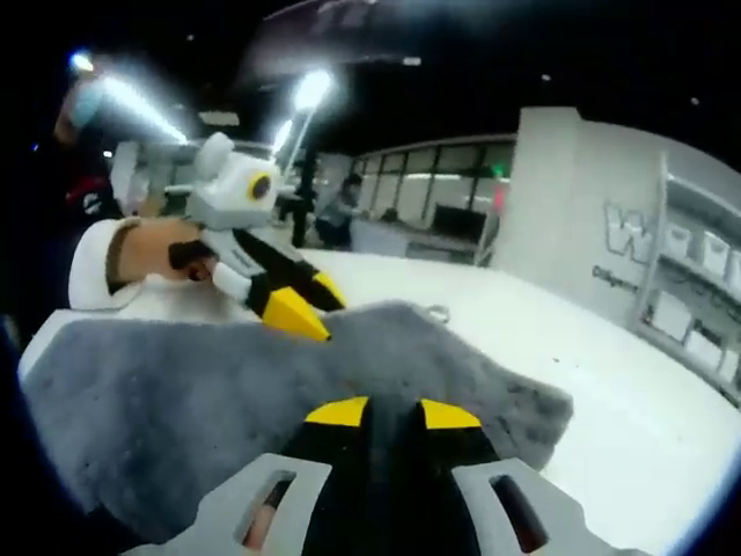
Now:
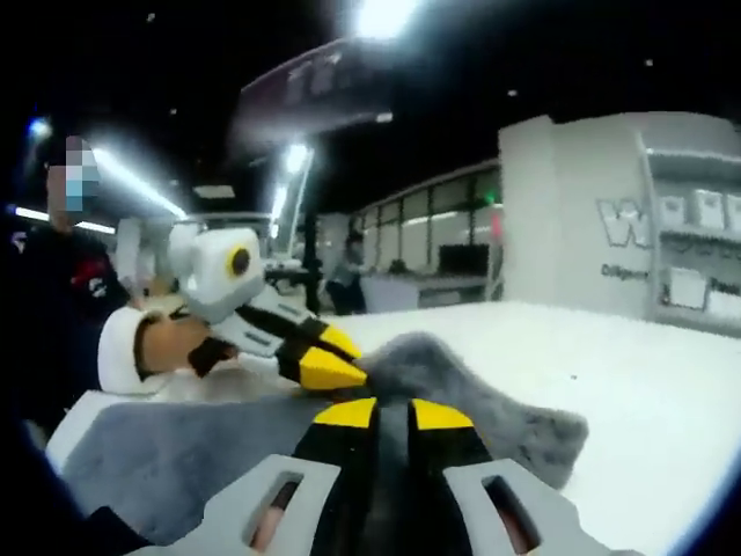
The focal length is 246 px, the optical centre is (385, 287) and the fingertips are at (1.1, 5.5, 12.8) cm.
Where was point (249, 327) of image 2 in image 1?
[237, 247]
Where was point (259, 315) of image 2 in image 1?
[254, 243]
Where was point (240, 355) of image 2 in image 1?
[218, 265]
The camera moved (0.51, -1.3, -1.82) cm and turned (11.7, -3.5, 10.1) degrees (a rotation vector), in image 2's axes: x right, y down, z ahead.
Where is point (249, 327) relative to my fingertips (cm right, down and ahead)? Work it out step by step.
Same point in image 1: (237, 247)
Lens distortion: too large to triangulate
Depth by eye ≈ 20.1 cm
Right of the camera ≈ -12.6 cm
Down from the camera ≈ 3.7 cm
From the fingertips = (right, down, depth) - fingertips = (-12.6, 3.7, 20.1) - (1.1, 5.5, 12.8) = (-13.7, -1.8, 7.3) cm
Between the fingers? no
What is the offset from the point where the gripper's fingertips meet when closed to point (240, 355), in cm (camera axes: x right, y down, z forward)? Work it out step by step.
Same point in image 1: (218, 265)
Lens distortion: large, but it has little effect on this depth
Corrected for the turn = (218, 265) rotated by (-11.7, 3.5, -10.1) degrees = (240, 343)
Disparity in y = 343 - 355 = -12 px
Pixels from centre = 343 - 287 = 56 px
Depth = (focal length · move down - pixels from centre · move ahead) / disparity = (246 · (-1.3) - 56 · (-1.82)) / (-12) = (-319.8 - (-101.92)) / (-12) = -217.88 / (-12) = 18.2 cm
Right of the camera ≈ -12.7 cm
Down from the camera ≈ 5.9 cm
From the fingertips = (right, down, depth) - fingertips = (-12.7, 5.9, 18.2) - (1.1, 5.5, 12.8) = (-13.8, 0.4, 5.4) cm
Between the fingers? no
